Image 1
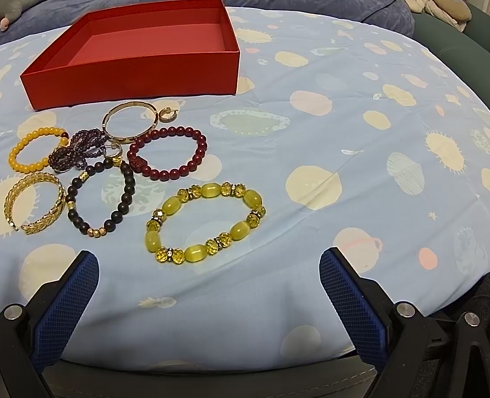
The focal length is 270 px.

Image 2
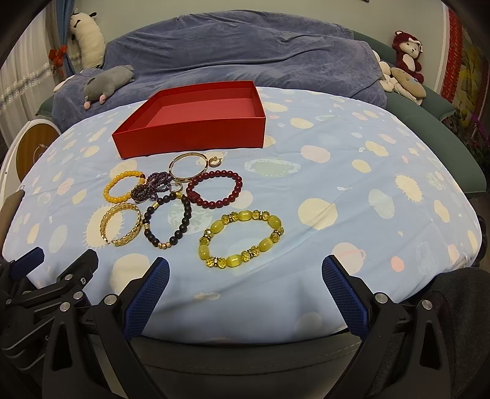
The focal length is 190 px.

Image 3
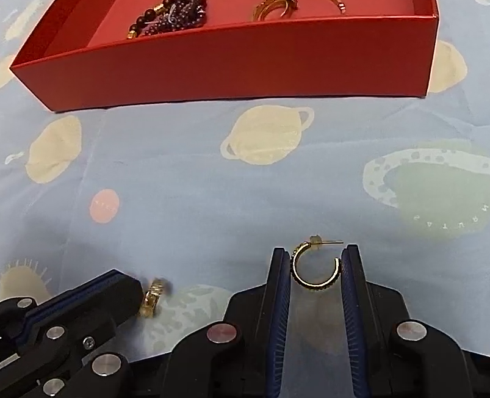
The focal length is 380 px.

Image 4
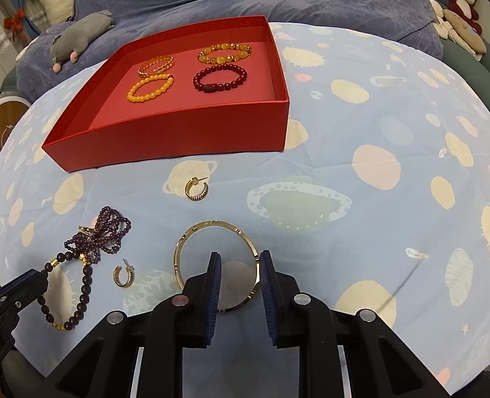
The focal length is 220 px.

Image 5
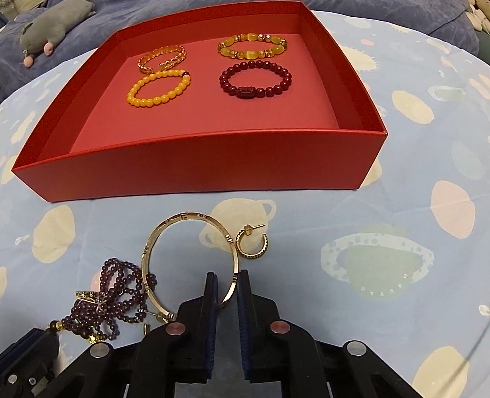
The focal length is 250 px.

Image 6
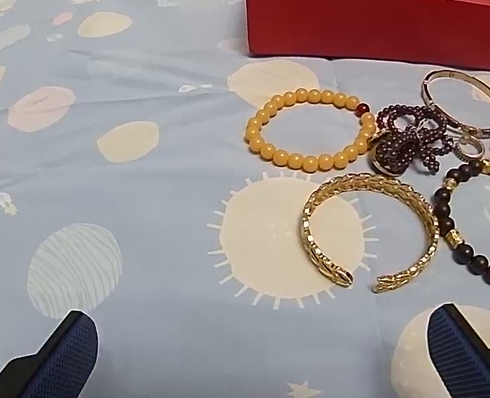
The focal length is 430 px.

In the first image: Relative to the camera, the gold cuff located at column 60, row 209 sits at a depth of 0.175m.
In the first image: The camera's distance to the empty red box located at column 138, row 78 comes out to 0.243m.
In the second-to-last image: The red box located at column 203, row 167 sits 0.130m from the camera.
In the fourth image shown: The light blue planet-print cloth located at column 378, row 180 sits 0.150m from the camera.
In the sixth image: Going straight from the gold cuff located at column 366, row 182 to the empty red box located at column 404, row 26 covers 0.116m.
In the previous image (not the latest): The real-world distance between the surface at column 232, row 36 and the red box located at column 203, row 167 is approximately 0.239m.
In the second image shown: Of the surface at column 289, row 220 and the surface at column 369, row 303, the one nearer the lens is the surface at column 369, row 303.
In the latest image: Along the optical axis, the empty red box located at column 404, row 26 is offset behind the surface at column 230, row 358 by 0.088m.
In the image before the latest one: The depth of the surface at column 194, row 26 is 0.255m.
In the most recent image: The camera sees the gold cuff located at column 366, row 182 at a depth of 0.192m.
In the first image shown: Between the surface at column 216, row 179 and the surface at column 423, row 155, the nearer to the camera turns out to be the surface at column 216, row 179.
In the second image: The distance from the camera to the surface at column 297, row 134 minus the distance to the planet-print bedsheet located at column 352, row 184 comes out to 0.079m.
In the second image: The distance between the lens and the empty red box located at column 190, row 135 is 0.254m.
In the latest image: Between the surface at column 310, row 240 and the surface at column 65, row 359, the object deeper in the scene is the surface at column 310, row 240.
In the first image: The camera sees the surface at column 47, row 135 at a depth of 0.222m.
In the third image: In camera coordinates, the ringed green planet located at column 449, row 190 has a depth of 0.138m.
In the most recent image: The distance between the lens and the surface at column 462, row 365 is 0.091m.
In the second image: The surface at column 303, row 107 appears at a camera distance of 0.403m.
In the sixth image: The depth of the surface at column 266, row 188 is 0.198m.
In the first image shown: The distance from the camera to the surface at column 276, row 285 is 0.163m.
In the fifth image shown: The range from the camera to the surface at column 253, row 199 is 0.149m.
